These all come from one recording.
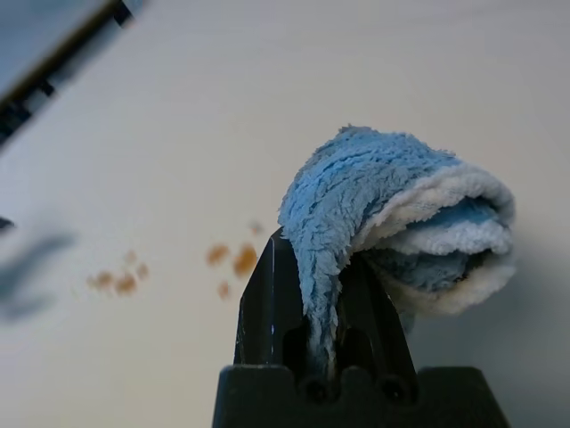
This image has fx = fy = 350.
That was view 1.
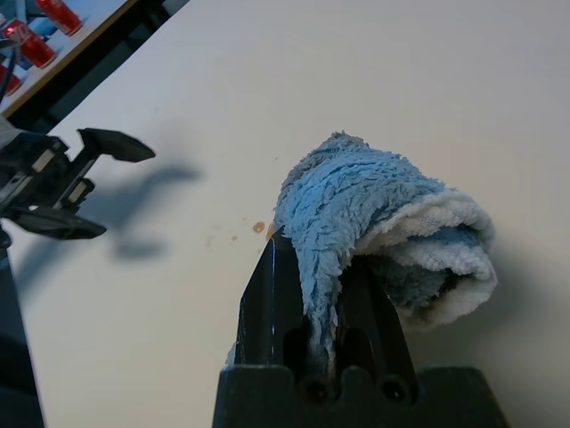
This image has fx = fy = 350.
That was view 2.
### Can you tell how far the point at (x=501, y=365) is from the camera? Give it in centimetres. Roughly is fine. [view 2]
~14cm.

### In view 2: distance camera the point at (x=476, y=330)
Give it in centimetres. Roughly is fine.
~16cm.

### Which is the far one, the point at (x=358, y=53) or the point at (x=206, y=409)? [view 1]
The point at (x=358, y=53).

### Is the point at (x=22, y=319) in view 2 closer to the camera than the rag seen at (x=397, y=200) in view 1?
No.

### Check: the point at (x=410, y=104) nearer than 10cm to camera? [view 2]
No.

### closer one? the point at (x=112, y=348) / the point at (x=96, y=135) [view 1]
The point at (x=112, y=348).

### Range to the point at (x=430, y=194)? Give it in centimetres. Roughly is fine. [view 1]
~10cm.

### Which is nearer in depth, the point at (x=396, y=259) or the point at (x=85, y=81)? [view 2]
The point at (x=396, y=259).

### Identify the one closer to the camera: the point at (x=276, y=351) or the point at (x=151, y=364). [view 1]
The point at (x=276, y=351).

